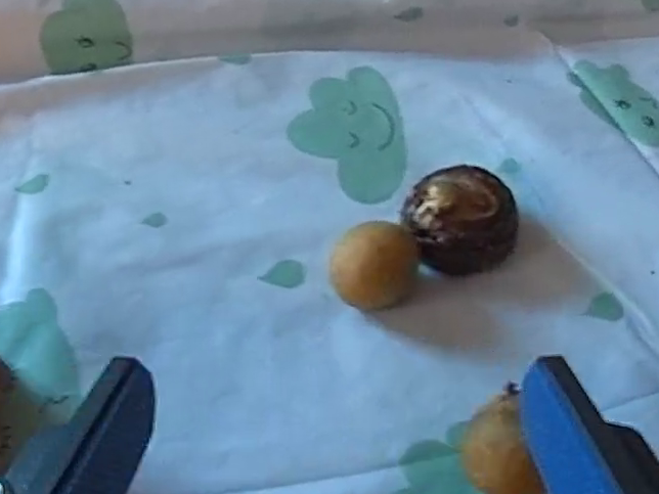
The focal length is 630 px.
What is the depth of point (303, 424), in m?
0.155
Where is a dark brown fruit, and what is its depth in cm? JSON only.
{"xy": [459, 213], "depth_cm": 18.3}
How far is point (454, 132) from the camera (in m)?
0.234
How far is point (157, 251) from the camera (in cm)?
19.6
